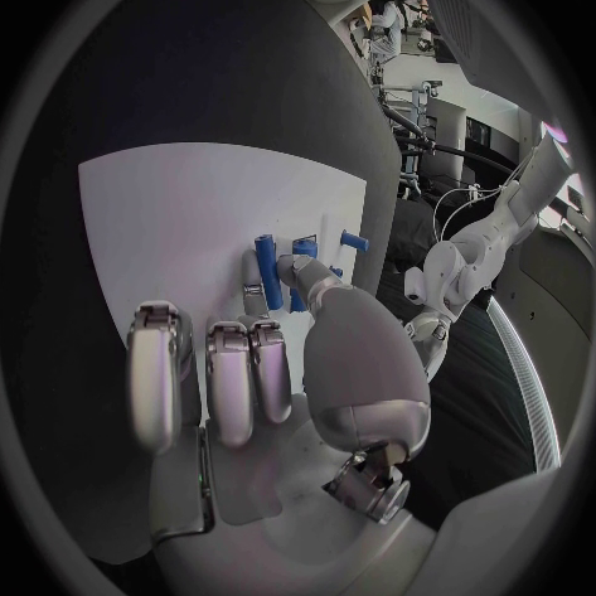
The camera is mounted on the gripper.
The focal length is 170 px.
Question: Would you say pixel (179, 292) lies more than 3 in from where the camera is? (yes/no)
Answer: Yes

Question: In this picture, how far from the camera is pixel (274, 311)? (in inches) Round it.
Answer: 8 in from the camera.

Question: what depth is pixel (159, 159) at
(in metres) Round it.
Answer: It's 0.07 m away.

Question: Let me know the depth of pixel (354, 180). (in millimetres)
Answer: About 258 mm from the camera.

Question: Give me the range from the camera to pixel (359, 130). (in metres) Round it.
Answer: Roughly 0.24 m from the viewpoint.

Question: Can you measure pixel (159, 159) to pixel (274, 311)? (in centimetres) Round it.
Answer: Around 16 cm.

